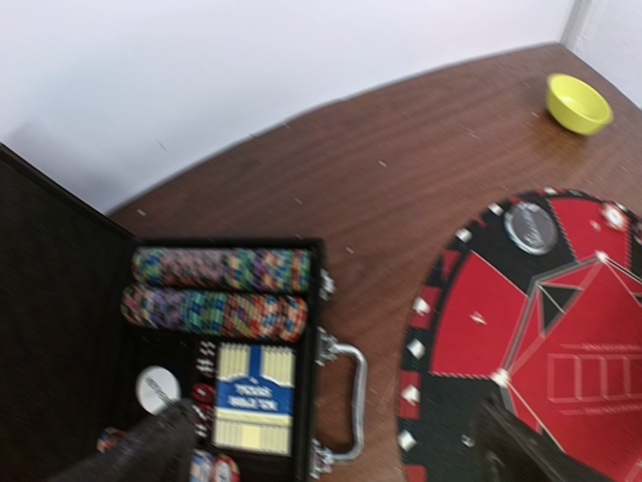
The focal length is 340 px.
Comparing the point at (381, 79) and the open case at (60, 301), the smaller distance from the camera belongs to the open case at (60, 301).
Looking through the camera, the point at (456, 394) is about 27.1 cm away.
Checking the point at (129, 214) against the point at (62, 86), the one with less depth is the point at (62, 86).
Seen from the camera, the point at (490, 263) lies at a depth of 32.5 cm.
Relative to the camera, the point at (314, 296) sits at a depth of 28.8 cm.
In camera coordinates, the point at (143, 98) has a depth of 32.1 cm.
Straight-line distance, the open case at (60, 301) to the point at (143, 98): 23.8 cm.
